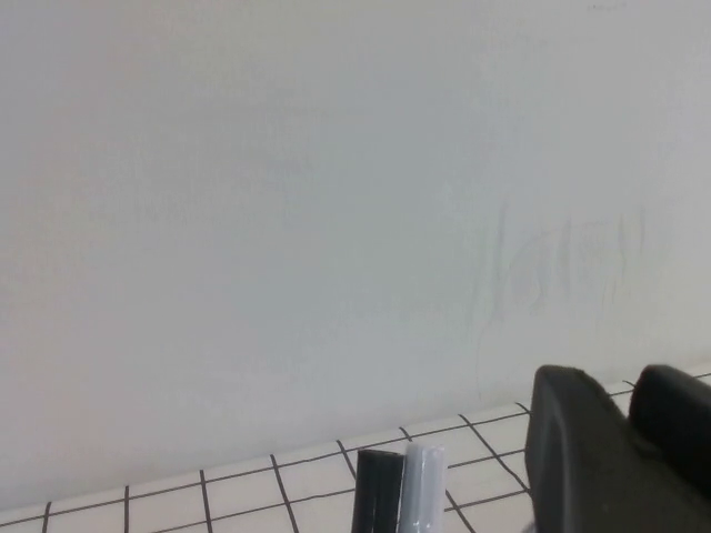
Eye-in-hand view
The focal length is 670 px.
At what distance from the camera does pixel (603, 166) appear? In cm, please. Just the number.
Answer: 48.9
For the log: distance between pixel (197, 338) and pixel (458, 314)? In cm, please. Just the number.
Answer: 18.7
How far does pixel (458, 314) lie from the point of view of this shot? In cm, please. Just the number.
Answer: 49.3
